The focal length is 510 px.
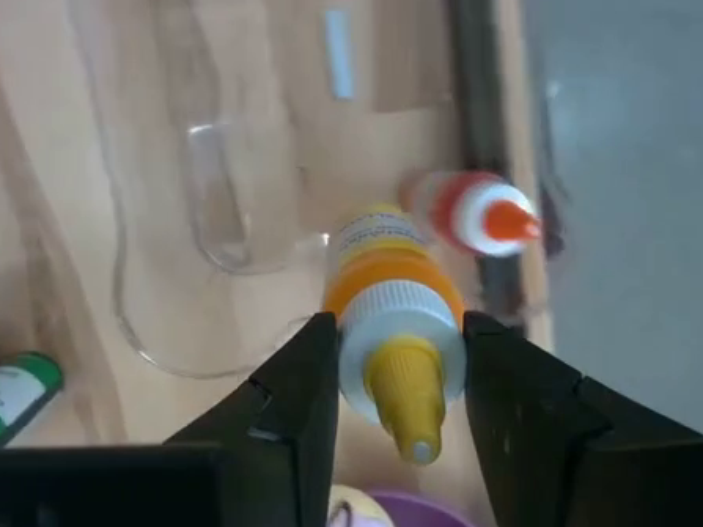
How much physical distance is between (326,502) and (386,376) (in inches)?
0.94

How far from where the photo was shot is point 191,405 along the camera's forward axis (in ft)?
0.966

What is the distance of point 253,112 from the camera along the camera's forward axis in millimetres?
269

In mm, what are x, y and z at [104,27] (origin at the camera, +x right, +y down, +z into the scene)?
(-122, -117, 252)

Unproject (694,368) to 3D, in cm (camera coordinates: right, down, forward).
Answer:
(85.9, 26.4, 126.2)

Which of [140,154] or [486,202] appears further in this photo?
[140,154]

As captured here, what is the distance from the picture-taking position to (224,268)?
0.926 ft

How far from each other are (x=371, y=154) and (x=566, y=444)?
23.3 centimetres

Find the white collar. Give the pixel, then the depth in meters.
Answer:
(395, 313), 0.098 meters

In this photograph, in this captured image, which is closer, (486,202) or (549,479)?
(549,479)

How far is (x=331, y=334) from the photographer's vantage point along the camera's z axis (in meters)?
0.094

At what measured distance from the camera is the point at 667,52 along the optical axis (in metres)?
1.107

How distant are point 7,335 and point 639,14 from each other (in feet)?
4.201

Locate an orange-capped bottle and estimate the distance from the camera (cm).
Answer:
(483, 219), 19.1 cm

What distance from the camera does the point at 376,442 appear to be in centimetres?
31.5

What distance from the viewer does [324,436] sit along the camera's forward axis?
0.083 metres

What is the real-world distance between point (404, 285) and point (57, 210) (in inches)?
9.04

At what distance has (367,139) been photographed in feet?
0.916

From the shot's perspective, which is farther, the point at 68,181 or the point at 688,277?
the point at 688,277
